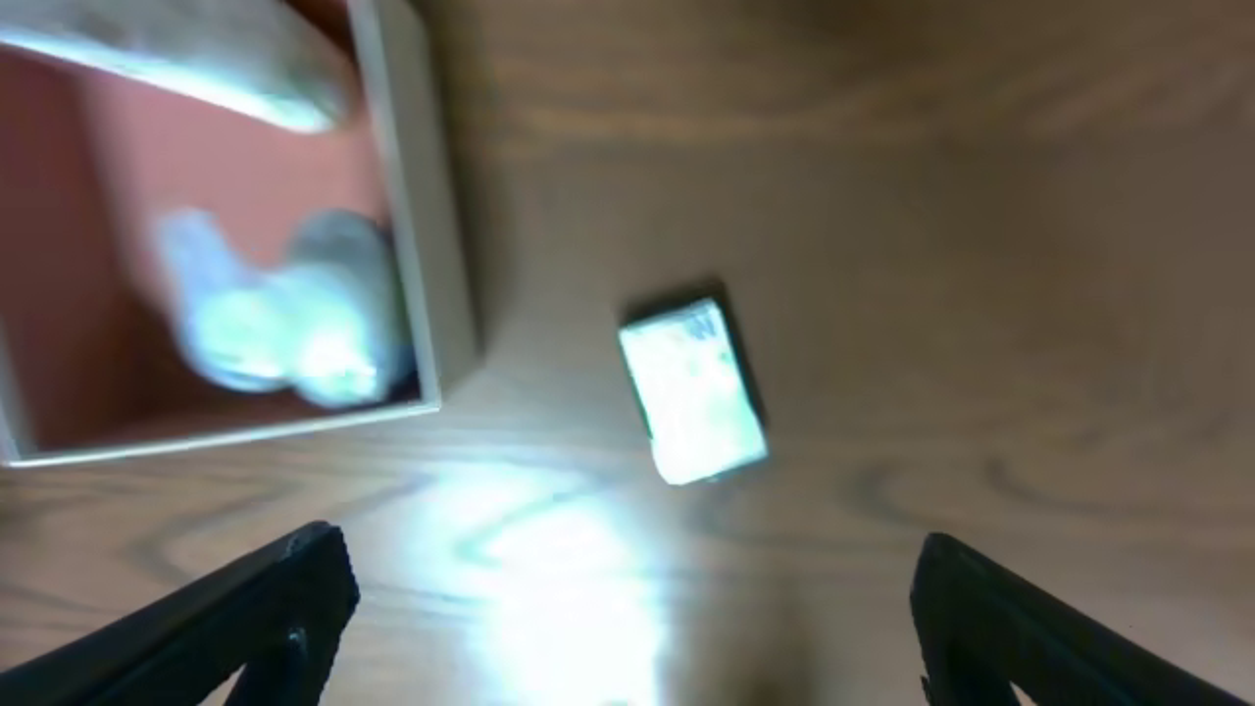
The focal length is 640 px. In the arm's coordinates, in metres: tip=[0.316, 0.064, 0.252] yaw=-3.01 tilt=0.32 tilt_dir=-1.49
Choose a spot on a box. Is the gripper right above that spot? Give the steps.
Box: at (106, 399)
Where the gripper would land: (616, 359)
Gap right in the picture ≈ -0.267 m
Gap up in the picture ≈ -0.018 m
Picture right, in the arm's axes = (cos(yaw), sin(yaw)) = (cos(-3.01), sin(-3.01)) = (-0.991, -0.131)
Picture up, in the arm's axes = (-sin(yaw), cos(yaw)) = (0.131, -0.991)
Move = gap right × picture right + gap up × picture up = -0.267 × (-0.991, -0.131) + (-0.018) × (0.131, -0.991) = (0.262, 0.053) m
New position = tip + move = (0.316, 0.064) + (0.262, 0.053) = (0.578, 0.117) m
Distance to move = √(0.262² + 0.053²) = 0.267 m
Lined up (within 0.02 m)? 0.267 ≥ 0.02, so no
